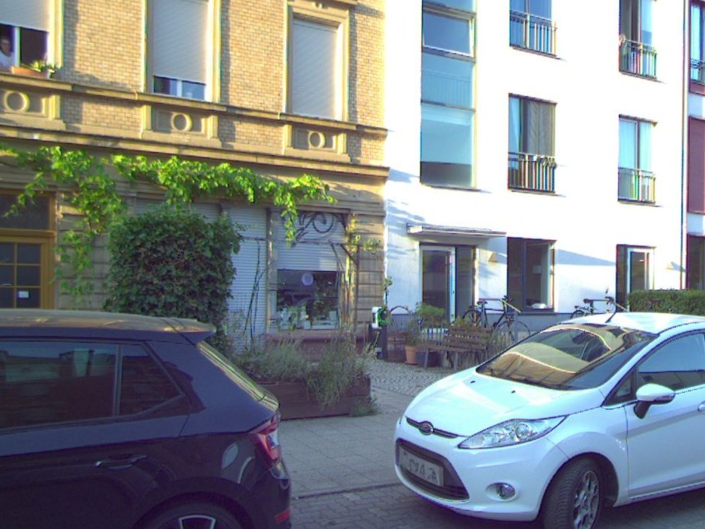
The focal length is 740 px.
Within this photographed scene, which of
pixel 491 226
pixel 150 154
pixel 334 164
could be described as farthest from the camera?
pixel 491 226

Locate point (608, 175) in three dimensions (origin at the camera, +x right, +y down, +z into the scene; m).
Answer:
(7.17, -2.40, 20.34)

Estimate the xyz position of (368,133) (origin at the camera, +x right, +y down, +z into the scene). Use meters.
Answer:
(0.39, -2.87, 17.20)

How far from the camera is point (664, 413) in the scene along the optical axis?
5.15 metres

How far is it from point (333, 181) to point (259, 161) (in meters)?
1.74

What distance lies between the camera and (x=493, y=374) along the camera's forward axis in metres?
5.58

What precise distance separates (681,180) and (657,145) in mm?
1466

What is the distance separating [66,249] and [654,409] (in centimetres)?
1185

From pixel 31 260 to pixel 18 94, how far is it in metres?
2.89

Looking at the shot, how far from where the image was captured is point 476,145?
1839cm

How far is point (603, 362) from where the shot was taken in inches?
223

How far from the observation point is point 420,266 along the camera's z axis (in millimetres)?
20879

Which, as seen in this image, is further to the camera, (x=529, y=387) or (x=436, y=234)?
(x=436, y=234)

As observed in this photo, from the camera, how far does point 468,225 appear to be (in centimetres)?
1752

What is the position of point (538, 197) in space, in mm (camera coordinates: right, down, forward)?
(4895, -1684, 19213)

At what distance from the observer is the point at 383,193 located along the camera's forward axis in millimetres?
17220

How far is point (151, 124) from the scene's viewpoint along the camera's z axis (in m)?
15.1

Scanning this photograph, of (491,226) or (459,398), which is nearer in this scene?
(459,398)

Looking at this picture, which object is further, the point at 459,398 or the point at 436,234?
the point at 436,234

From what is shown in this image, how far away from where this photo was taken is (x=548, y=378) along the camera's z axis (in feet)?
17.0

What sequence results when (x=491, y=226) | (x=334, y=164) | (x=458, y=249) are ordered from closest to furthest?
(x=334, y=164) → (x=491, y=226) → (x=458, y=249)

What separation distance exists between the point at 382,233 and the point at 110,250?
31.9 feet

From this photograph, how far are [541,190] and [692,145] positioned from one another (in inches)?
250
